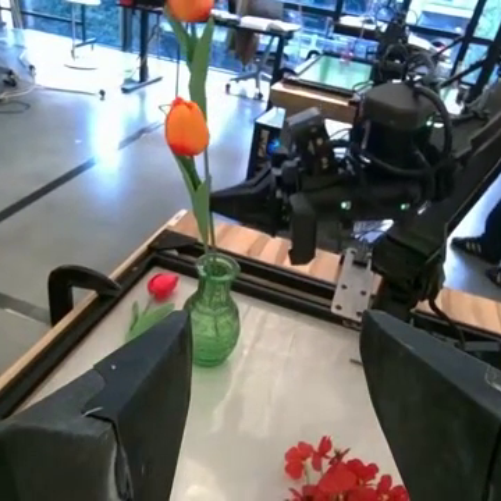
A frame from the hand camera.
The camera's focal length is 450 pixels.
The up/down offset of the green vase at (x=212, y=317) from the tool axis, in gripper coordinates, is 7 in down.
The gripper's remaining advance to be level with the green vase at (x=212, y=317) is 14 in.
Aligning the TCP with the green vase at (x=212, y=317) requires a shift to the left.
